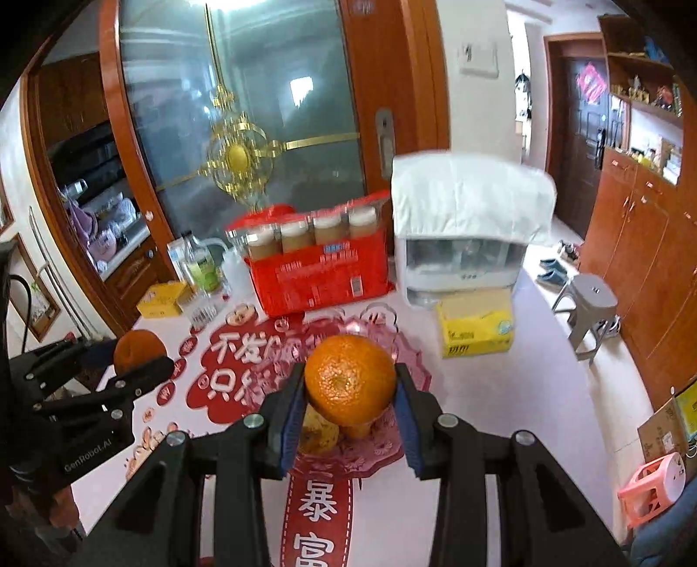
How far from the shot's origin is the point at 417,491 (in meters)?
0.28

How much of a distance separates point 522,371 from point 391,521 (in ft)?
1.06

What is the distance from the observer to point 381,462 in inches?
10.59

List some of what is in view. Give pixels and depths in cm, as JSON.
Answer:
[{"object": "bench", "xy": [500, 415], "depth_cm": 33.9}, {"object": "yellowish fruit", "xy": [319, 429], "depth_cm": 29.4}]

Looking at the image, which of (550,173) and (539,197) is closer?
(539,197)

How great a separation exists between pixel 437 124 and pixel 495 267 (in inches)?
11.89

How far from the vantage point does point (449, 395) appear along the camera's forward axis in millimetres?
384

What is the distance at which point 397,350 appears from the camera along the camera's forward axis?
406 millimetres

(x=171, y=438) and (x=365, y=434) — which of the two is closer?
(x=171, y=438)

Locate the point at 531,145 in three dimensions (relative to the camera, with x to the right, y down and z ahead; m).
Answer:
(2.029, -1.716, 2.071)

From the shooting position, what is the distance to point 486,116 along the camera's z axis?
39.5 centimetres

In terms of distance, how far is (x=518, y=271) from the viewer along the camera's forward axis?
428mm

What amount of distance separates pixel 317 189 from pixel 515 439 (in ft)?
2.03

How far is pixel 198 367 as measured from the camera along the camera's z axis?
0.49 m

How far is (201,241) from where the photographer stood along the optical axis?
607 millimetres

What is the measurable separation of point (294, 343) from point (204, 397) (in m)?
0.22

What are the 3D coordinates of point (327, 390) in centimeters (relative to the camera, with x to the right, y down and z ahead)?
(-0.8, 3.3, 9.5)

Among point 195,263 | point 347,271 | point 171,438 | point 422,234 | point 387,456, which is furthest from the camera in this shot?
point 195,263
